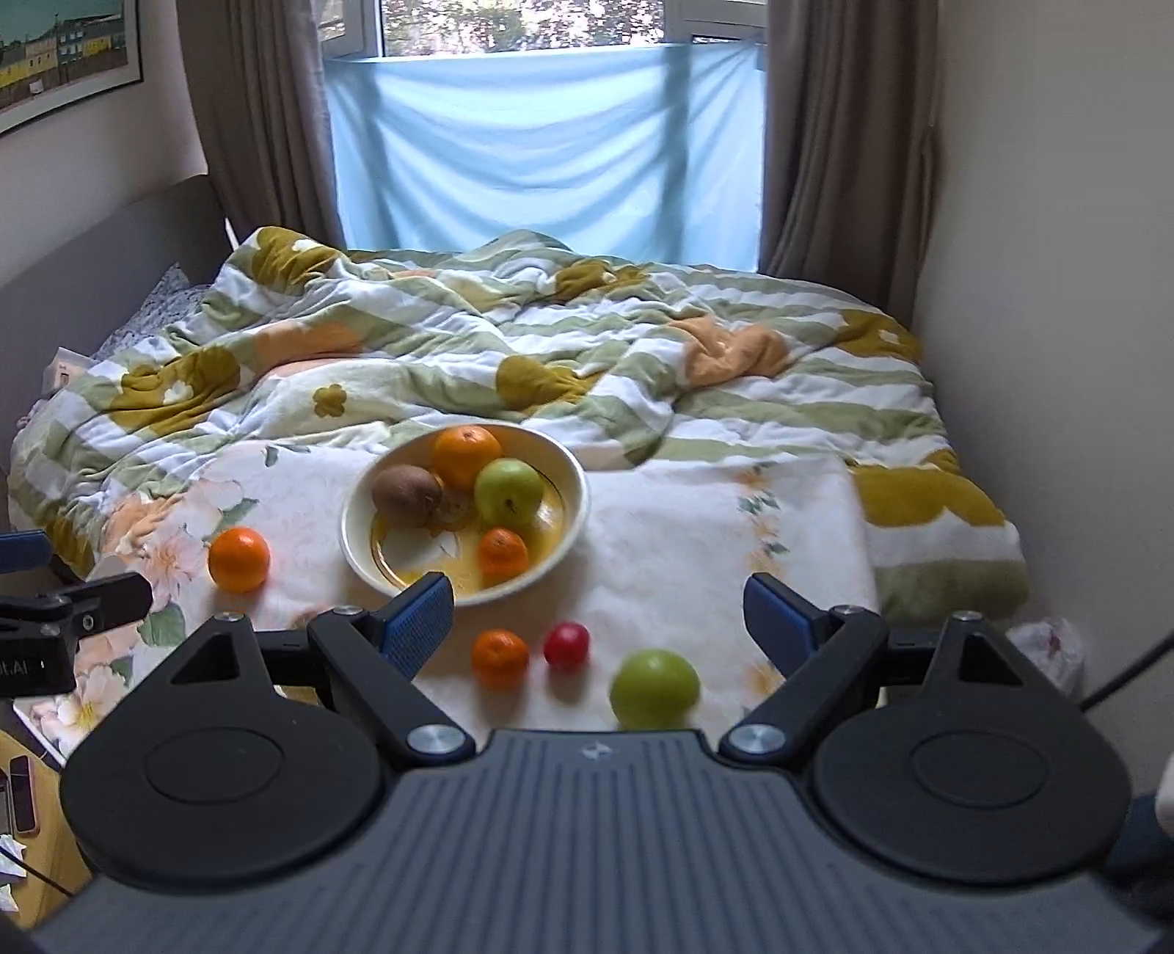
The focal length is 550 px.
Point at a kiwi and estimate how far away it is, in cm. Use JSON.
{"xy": [405, 494], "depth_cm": 40.3}
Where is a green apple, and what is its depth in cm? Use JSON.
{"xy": [507, 492], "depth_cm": 39.8}
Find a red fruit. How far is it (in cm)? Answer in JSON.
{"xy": [569, 643], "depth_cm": 32.8}
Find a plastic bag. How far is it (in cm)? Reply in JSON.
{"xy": [1037, 641], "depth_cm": 55.6}
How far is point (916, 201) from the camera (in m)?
1.07
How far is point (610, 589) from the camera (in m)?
0.39
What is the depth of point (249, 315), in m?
1.05
